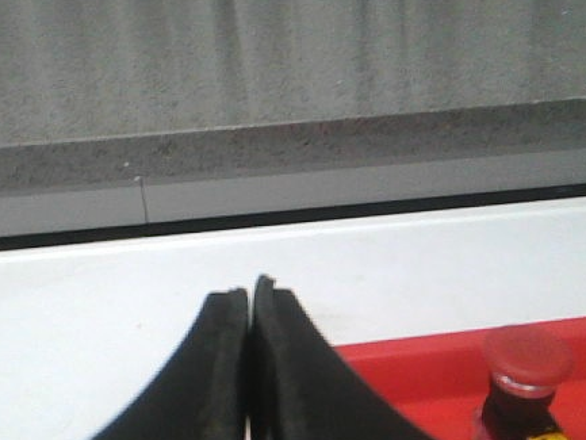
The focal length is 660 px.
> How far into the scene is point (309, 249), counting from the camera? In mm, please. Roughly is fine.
542 mm
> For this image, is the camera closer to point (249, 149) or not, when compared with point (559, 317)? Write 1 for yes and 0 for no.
0
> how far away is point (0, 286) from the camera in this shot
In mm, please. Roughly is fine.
508 mm
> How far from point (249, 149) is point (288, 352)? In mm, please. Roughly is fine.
446 mm
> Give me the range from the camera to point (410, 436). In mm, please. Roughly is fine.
74 mm
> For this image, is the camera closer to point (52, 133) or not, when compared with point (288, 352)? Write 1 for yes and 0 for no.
0
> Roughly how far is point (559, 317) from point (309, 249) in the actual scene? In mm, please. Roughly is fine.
186 mm
